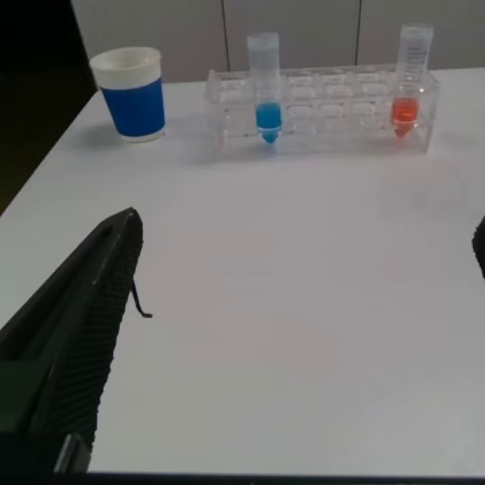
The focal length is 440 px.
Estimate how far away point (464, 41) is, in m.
1.101
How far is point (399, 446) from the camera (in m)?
0.242
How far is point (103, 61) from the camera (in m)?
0.490
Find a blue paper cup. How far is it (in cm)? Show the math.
Pixel: (135, 94)
Edge pixels: (124, 47), (131, 140)
Span in the image = sqrt((131 - 124)^2 + (140 - 47)^2) = 93 px
True span: about 10.7 cm
Distance from the camera = focal length * true span / span in the image = 440 * 10.7 / 93 = 50.6 cm
